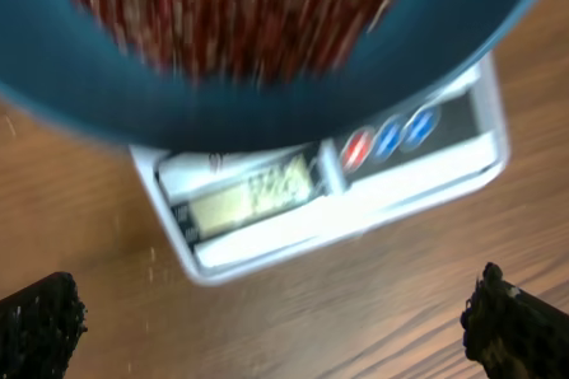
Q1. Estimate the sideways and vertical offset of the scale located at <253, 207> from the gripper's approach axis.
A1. Move 1.2 centimeters to the left and 2.9 centimeters down.

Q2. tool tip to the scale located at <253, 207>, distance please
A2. About 8.6 centimeters straight-line.

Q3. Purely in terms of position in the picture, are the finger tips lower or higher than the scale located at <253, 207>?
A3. In the picture, the finger tips appear lower than the scale located at <253, 207>.

